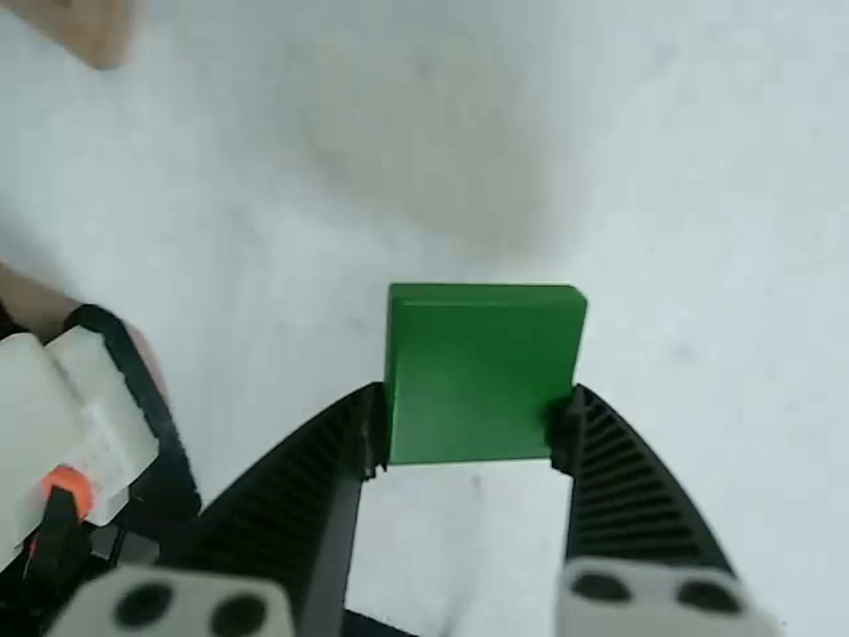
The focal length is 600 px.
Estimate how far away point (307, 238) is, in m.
0.164
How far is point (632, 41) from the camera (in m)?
0.125
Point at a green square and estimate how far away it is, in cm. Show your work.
Position in the image: (484, 372)
Edges: (385, 374), (573, 374)
Apparent size = 573 - 385 = 188 px
Actual size ≈ 3.9 cm
Distance from the camera = focal length * actual size / apparent size = 600 * 3.9 / 188 = 12.4 cm
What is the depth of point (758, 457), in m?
0.163
